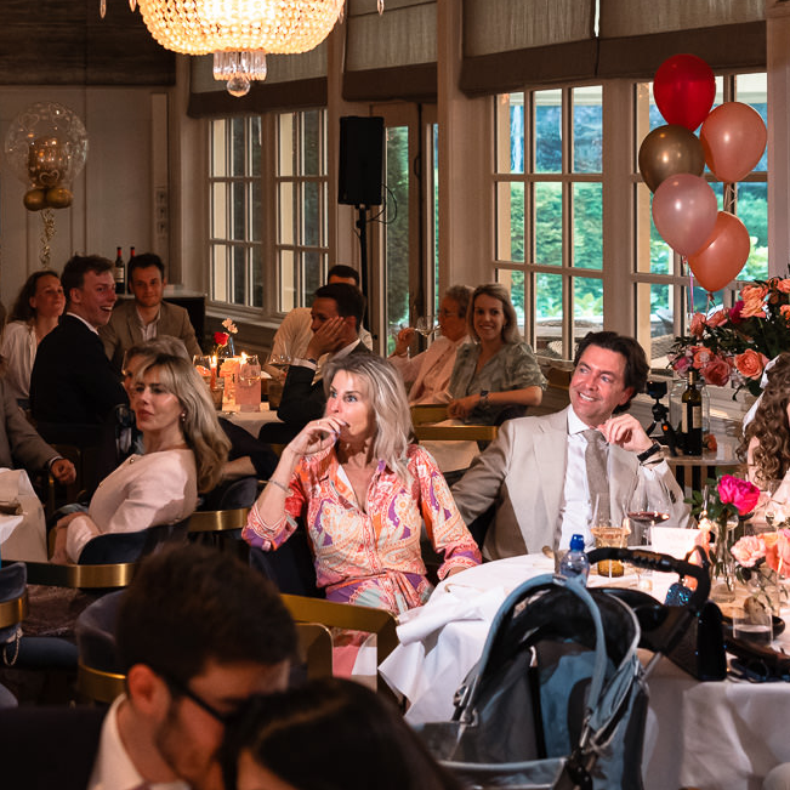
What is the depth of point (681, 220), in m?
6.762
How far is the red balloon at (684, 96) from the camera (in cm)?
698.4
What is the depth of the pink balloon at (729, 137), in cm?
668.8
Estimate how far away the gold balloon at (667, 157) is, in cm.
694.1
